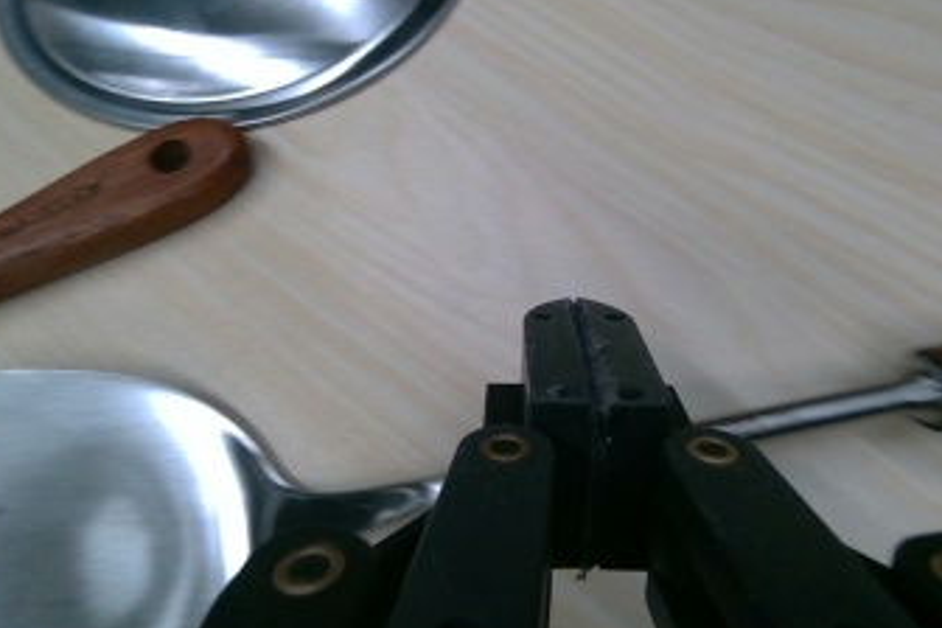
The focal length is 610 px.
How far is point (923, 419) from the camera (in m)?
0.13
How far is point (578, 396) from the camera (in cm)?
7.5
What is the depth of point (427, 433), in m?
0.13
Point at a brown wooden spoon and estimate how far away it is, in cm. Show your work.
Location: (74, 220)
Opposite edges: (56, 181), (96, 261)
Apparent size = √((96 - 56)² + (261 - 181)²) = 89 px
Physical size ≈ 2.1 cm
Depth = focal length · physical size / apparent size = 610 · 2.1 / 89 = 14.4 cm
